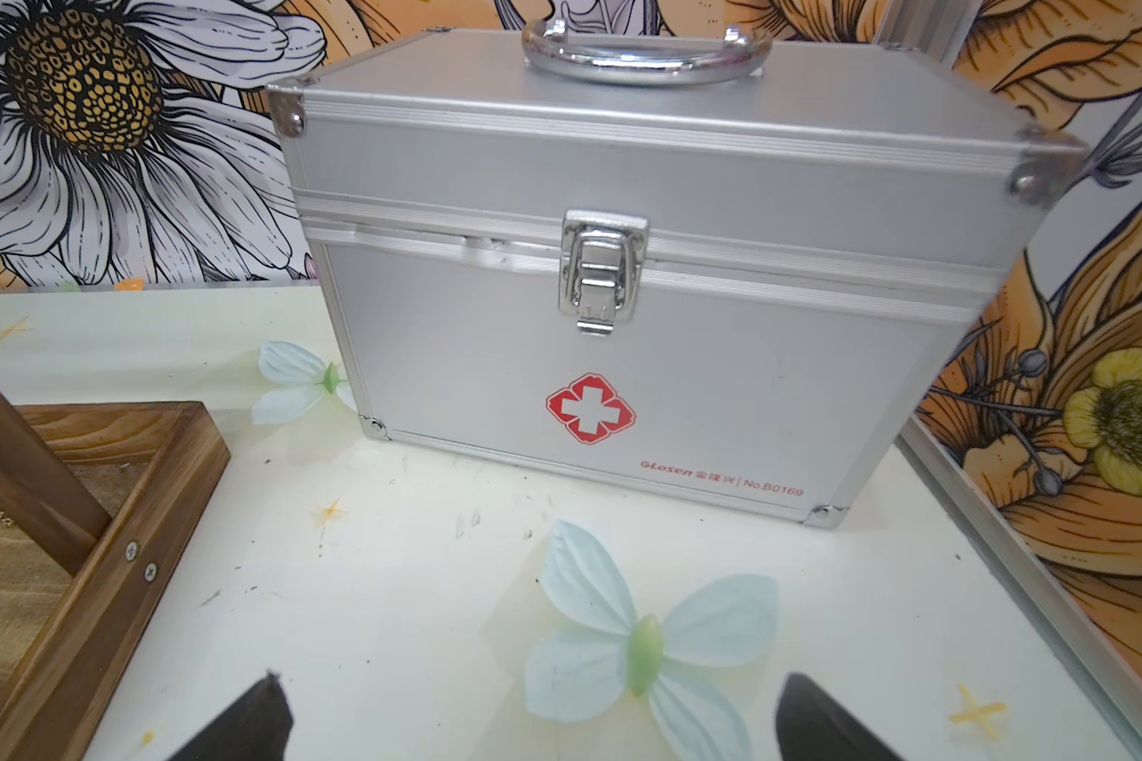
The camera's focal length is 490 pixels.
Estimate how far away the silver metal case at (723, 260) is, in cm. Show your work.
Actual size ≈ 24.6 cm
Edge pixels: (291, 173), (980, 312)
Apparent size = √((980 − 291)² + (312 − 173)²) = 703 px
Depth = focal length × actual size / apparent size = 490 × 24.6 / 703 = 17.1 cm
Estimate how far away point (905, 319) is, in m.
0.168
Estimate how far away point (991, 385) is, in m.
0.313
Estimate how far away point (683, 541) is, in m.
0.239
